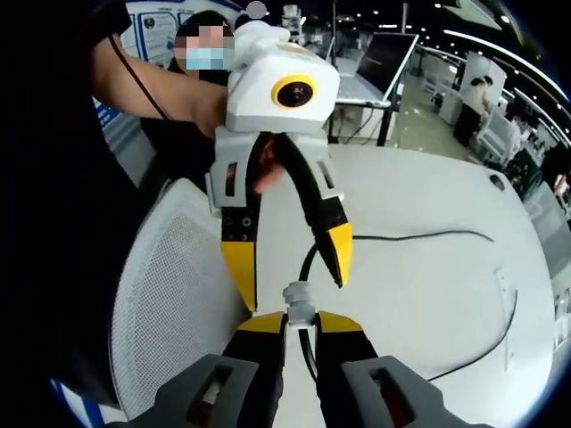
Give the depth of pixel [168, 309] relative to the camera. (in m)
0.194 metres
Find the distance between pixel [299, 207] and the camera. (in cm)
39.0 centimetres
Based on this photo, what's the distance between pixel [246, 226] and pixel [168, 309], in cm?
19.8 centimetres
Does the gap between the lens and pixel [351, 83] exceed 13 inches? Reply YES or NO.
YES
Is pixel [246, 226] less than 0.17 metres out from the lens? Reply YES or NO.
YES
